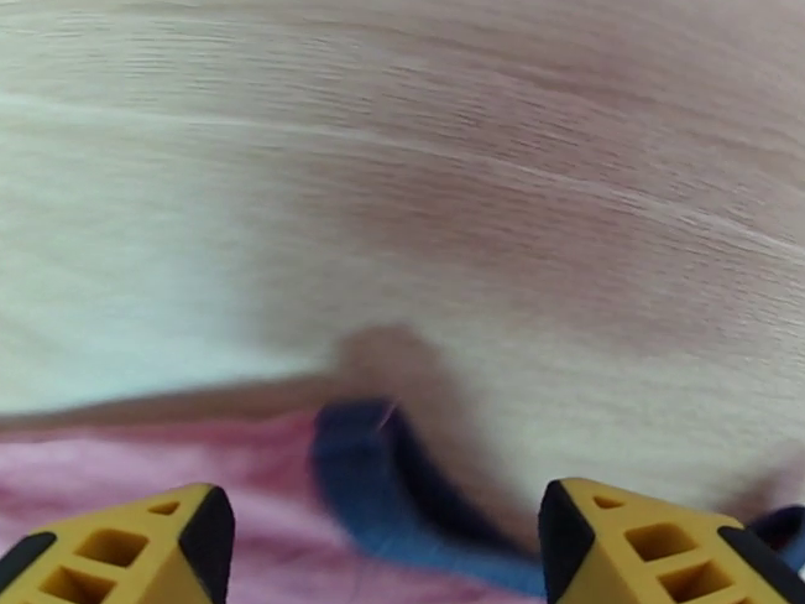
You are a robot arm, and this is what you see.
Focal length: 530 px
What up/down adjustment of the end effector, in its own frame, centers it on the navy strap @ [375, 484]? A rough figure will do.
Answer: Down by 0.02 metres
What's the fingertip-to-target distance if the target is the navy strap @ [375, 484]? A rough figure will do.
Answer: Roughly 0.03 metres
